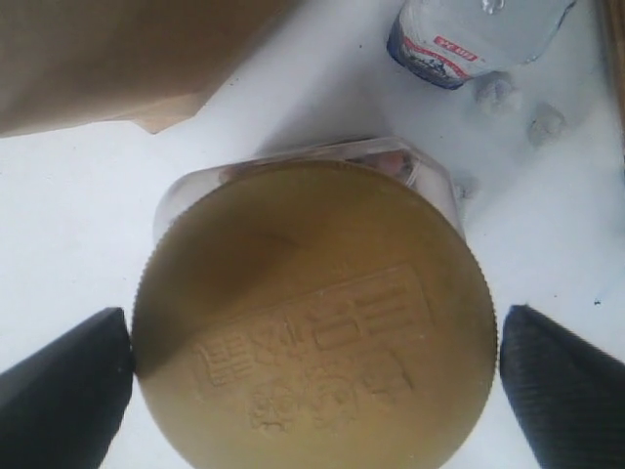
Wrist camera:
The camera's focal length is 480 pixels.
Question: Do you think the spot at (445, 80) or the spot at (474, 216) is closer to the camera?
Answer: the spot at (445, 80)

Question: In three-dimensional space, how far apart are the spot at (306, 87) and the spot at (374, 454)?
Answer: ~0.200 m

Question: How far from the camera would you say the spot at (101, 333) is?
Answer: ~0.102 m

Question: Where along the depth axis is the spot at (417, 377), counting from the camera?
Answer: ~0.112 m

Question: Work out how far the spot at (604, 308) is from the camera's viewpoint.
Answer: ~0.275 m

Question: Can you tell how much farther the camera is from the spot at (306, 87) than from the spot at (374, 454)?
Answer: ~0.155 m

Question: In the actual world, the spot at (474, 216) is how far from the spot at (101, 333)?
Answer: ~0.220 m

